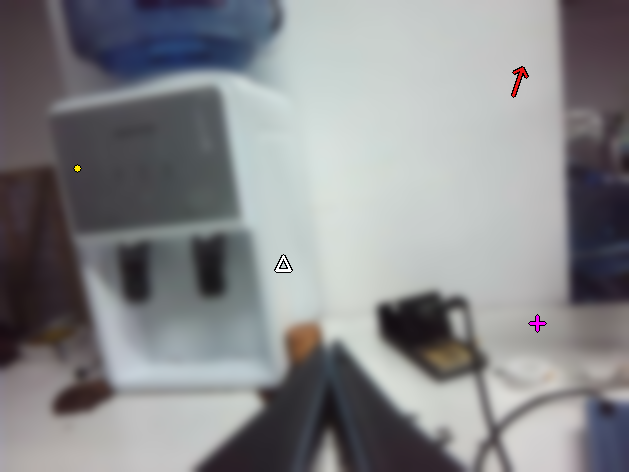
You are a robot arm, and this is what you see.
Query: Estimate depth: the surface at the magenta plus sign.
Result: The depth is 26.1 in.
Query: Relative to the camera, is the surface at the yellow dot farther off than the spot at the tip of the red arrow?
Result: no
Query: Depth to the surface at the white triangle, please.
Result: Roughly 23.6 in from the viewpoint.
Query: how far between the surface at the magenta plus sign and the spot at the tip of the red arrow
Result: ~15.0 in
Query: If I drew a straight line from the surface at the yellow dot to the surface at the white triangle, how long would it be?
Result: Just about 10.8 in.
